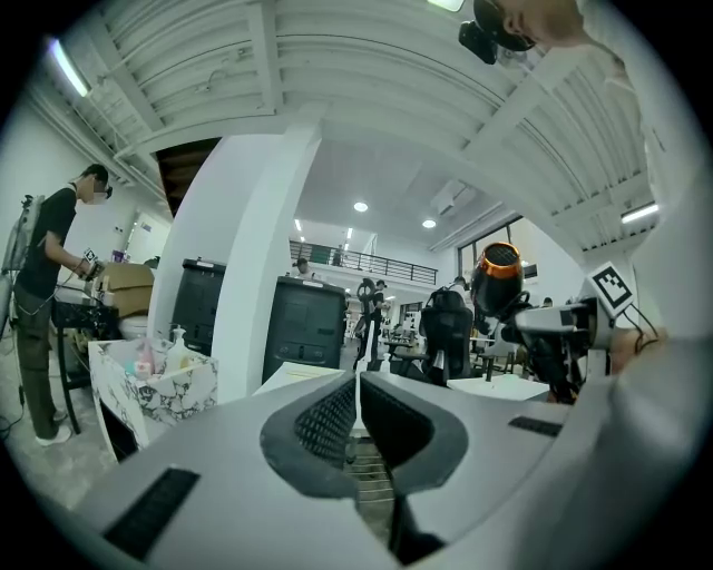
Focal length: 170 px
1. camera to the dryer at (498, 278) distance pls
0.19 m
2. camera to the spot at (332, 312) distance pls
1.16 m
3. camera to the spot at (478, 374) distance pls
1.17 m
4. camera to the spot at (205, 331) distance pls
0.90 m
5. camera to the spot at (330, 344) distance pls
1.12 m
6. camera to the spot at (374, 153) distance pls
3.82 m
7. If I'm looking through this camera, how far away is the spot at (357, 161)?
4.13 m
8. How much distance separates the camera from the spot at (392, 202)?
5.56 m
